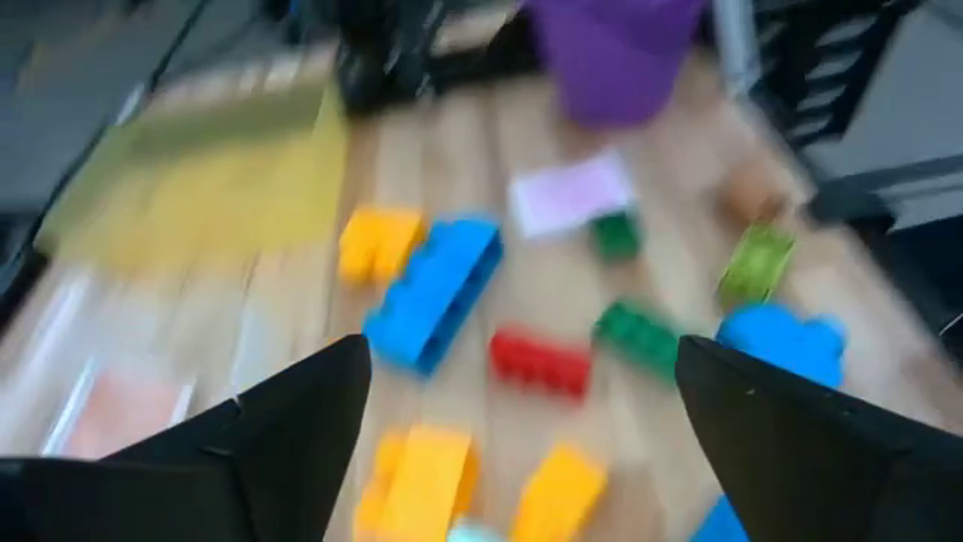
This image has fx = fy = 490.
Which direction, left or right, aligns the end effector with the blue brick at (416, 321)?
Left
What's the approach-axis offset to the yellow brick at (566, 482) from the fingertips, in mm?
Around 108 mm
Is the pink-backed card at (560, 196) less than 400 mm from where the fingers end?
Yep
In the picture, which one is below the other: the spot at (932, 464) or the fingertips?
The spot at (932, 464)
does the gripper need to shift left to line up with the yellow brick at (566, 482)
Nope
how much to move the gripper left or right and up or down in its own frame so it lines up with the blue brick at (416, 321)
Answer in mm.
59 mm to the left, 90 mm down
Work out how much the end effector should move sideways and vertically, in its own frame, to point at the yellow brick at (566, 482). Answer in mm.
33 mm to the right, 135 mm down
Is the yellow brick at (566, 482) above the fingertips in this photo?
Nope
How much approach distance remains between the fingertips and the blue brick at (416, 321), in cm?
Around 21.2 cm
